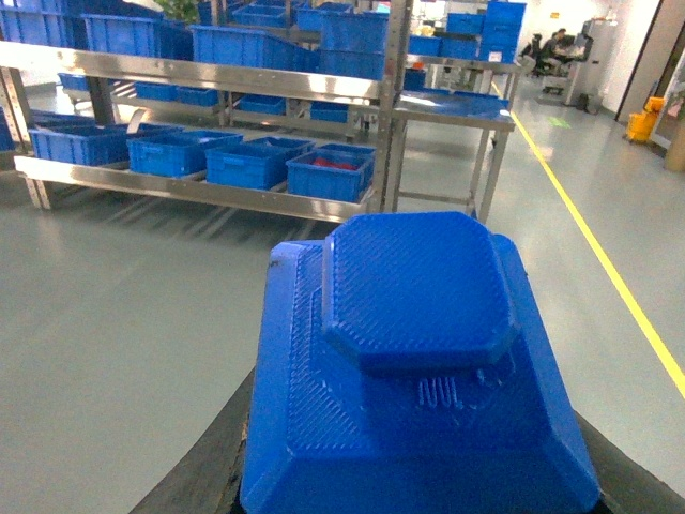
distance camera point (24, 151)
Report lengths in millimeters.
2316 millimeters

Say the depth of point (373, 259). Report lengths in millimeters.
67 millimeters

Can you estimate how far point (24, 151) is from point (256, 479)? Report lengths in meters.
2.927 meters

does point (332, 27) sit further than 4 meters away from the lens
no

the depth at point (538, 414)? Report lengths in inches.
2.4 inches

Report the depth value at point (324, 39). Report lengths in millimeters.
2129 millimeters

